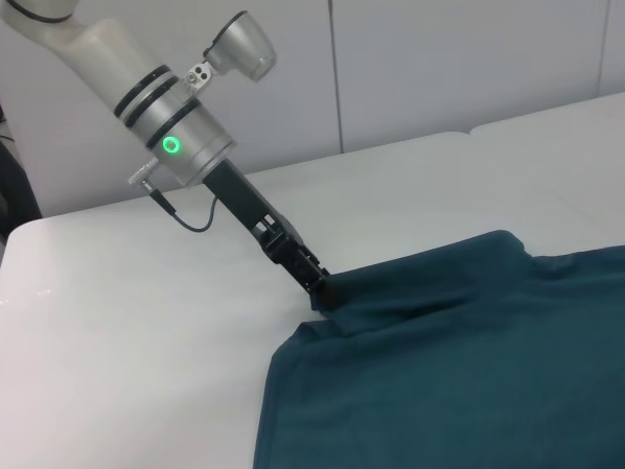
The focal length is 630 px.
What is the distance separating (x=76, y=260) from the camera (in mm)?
688

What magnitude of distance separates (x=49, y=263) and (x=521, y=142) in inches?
22.73

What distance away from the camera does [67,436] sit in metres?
0.47

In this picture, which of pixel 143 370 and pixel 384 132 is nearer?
pixel 143 370

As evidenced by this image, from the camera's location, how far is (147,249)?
692 mm

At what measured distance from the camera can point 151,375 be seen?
1.691 ft

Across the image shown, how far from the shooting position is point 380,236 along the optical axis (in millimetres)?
653

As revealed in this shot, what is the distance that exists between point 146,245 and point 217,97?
0.690ft

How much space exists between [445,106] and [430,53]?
80mm

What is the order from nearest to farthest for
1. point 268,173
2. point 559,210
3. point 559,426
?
point 559,426 < point 559,210 < point 268,173

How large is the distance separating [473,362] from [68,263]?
0.44 m

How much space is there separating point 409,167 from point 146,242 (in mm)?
327

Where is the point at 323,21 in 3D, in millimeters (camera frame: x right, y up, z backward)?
(13, 253, -757)

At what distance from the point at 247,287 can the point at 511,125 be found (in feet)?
1.49

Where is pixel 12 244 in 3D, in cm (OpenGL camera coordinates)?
(-34.6, -1.2, -73.6)

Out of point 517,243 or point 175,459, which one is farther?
point 517,243

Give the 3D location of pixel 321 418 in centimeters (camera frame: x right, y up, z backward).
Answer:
(0.6, -13.1, -45.2)

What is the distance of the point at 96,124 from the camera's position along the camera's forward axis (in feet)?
2.50

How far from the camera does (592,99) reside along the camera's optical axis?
89.0 centimetres

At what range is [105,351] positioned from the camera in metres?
0.55

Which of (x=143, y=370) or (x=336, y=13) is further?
(x=336, y=13)

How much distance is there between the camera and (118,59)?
0.43 metres

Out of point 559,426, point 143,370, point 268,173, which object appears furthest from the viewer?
point 268,173
